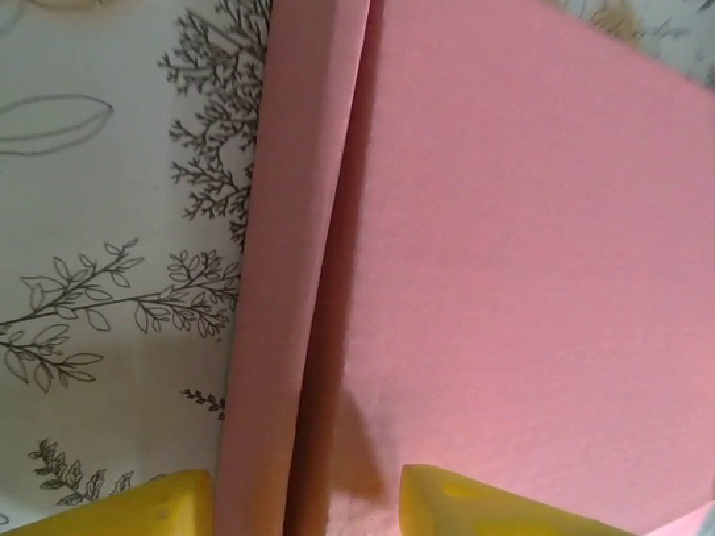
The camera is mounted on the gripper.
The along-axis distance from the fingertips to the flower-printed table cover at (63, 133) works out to 1.8cm.
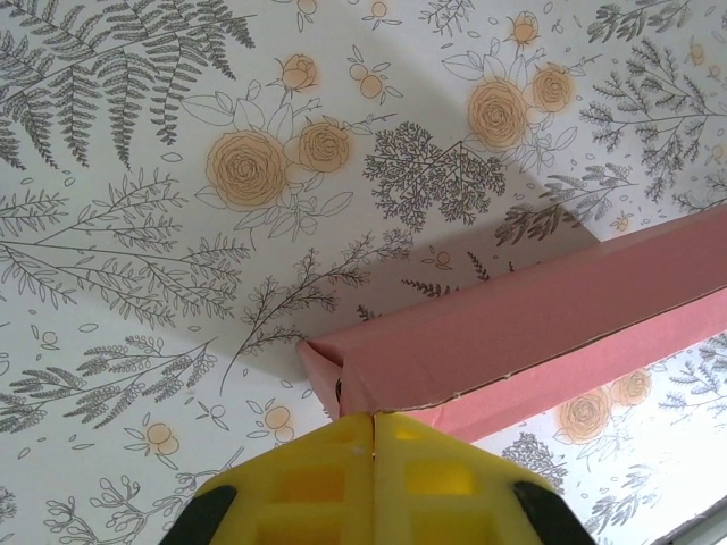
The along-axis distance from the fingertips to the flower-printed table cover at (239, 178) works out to 15.2cm.
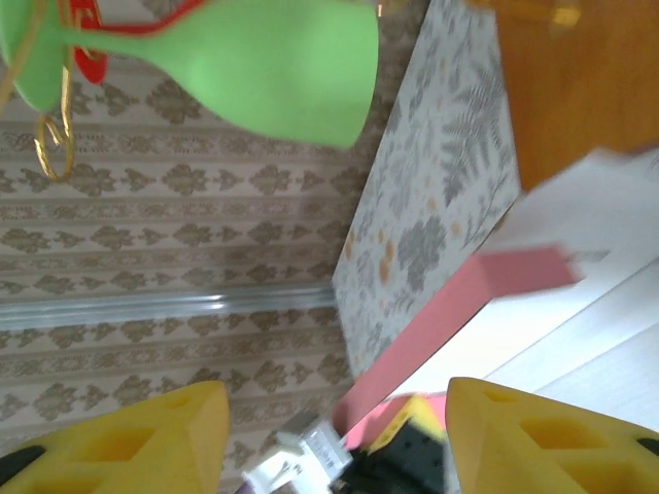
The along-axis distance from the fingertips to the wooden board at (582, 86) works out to 19.8cm.
